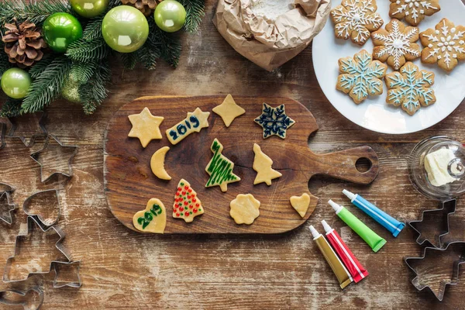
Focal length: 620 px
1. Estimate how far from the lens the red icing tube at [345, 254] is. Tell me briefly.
Roughly 37.3 in.
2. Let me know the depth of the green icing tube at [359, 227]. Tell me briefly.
Maybe 37.4 in.
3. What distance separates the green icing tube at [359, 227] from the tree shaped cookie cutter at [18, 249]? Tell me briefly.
About 20.8 in, straight-line.
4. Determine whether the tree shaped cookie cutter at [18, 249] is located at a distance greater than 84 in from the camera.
nope
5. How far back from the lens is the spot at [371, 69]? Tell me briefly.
Maybe 36.8 in.
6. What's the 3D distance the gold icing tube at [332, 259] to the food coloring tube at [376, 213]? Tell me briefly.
3.8 in
